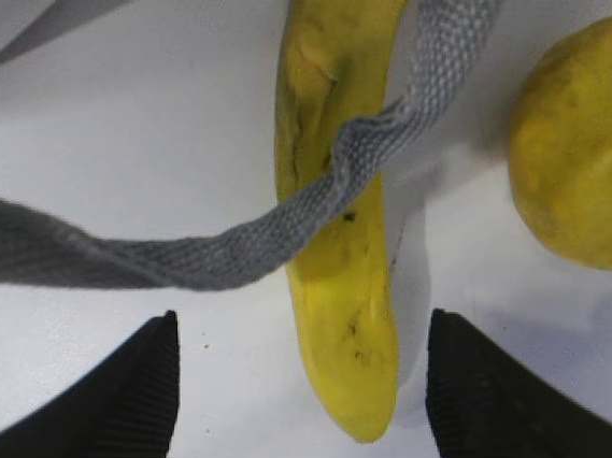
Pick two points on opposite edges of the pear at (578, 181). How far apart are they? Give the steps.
True span ≈ 6.7 cm
Edge pixels: (578, 31), (578, 263)
Apparent span = 263 - 31 = 232 px
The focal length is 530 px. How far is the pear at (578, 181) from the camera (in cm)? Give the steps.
Distance = focal length * true span / apparent span = 530 * 6.7 / 232 = 15.3 cm
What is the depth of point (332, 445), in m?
0.213
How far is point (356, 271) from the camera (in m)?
0.159
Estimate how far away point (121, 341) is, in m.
0.209
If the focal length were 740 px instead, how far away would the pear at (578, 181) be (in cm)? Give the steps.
Distance = focal length * true span / apparent span = 740 * 6.7 / 232 = 21.4 cm
